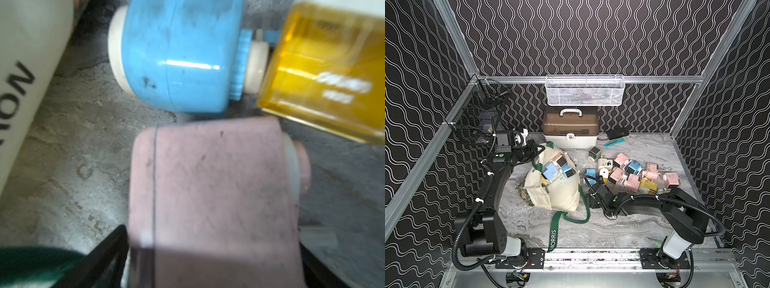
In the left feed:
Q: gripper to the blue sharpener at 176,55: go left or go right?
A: left
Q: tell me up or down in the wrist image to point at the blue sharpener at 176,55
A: up
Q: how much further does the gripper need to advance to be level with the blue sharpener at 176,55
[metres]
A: 0.019m
